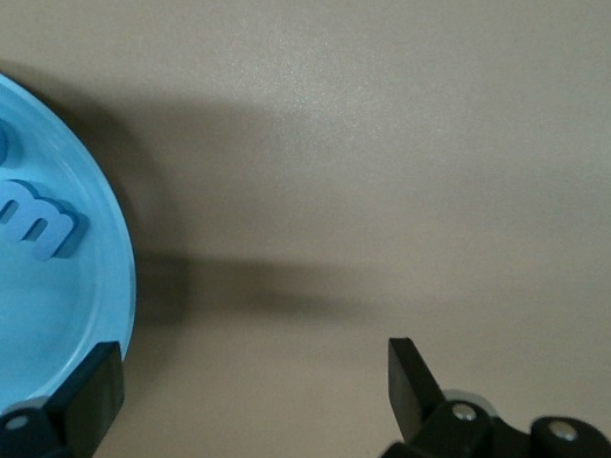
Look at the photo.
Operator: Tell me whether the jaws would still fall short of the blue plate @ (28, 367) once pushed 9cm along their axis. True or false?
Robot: false
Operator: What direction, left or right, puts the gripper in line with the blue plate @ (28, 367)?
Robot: The blue plate @ (28, 367)? left.
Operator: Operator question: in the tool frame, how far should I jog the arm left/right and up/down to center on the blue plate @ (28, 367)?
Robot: It's 10.8cm left and 3.1cm down.
